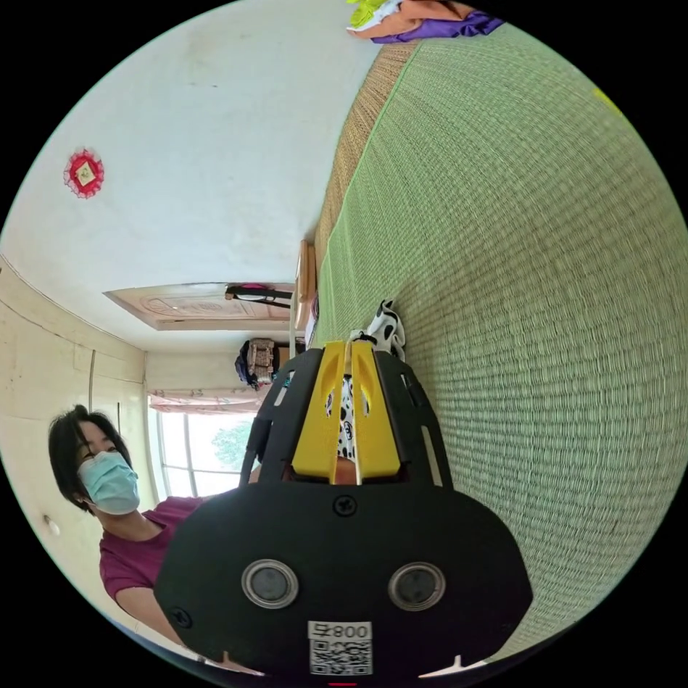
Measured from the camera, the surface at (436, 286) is 6.5 in away.
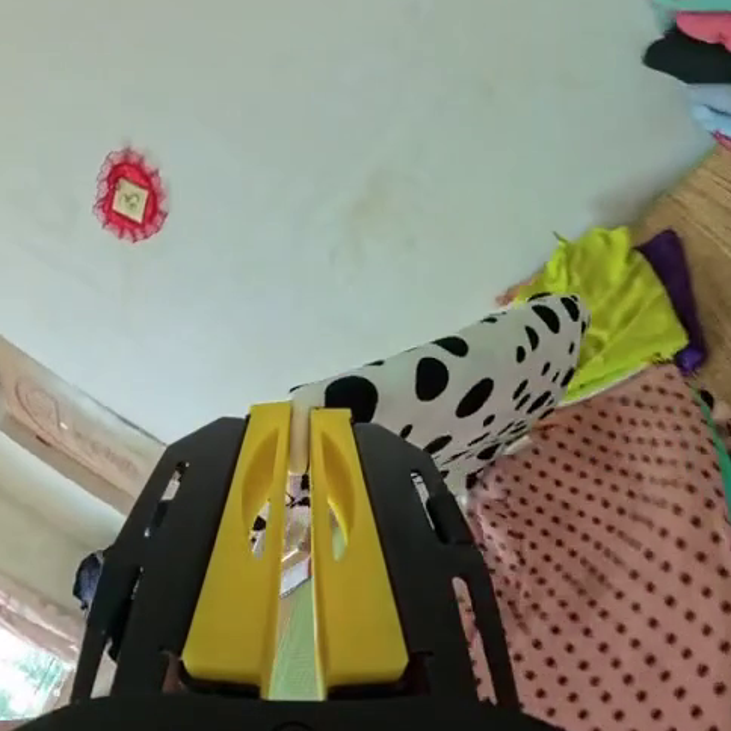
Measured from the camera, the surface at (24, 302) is 51.2 in away.
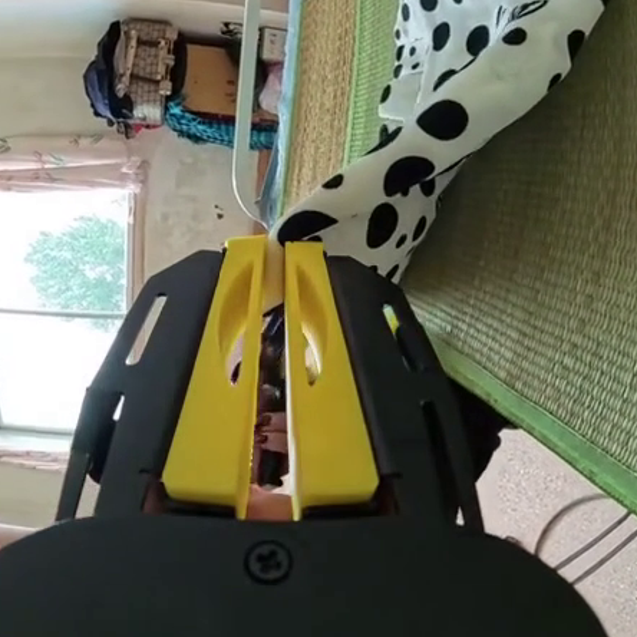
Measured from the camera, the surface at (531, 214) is 9.4 in away.
